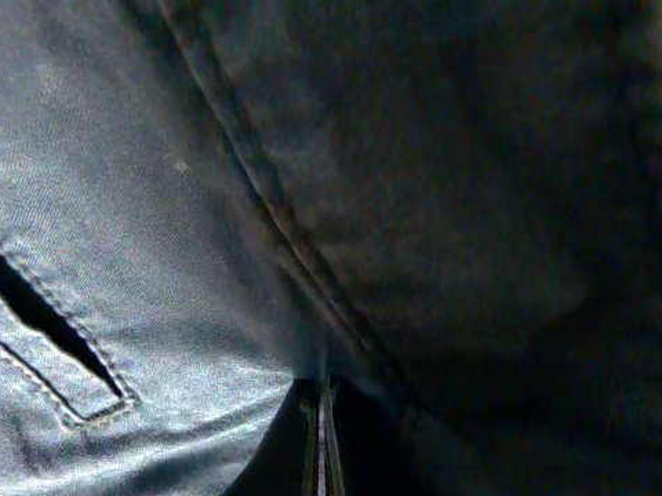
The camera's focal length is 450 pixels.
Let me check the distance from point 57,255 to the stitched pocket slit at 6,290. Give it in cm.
2.0

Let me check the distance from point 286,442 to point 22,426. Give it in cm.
10.8

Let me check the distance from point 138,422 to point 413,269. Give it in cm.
8.8

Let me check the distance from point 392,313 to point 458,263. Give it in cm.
1.6

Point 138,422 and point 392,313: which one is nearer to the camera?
point 392,313

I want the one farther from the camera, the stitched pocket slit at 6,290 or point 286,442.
stitched pocket slit at 6,290

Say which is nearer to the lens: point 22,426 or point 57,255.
point 57,255

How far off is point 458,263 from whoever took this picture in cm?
8.0

